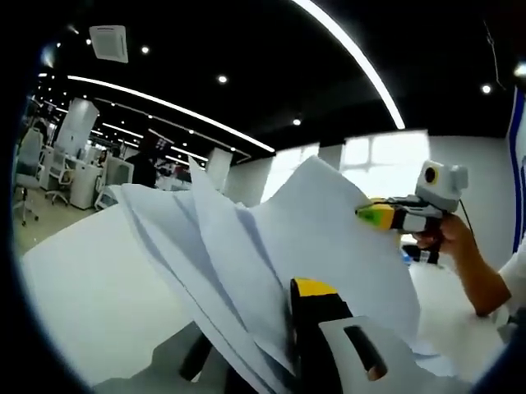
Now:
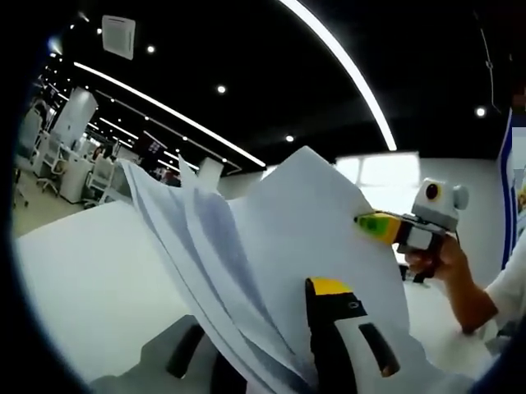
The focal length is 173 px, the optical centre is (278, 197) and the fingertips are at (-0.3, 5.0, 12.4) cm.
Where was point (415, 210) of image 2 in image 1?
[418, 191]
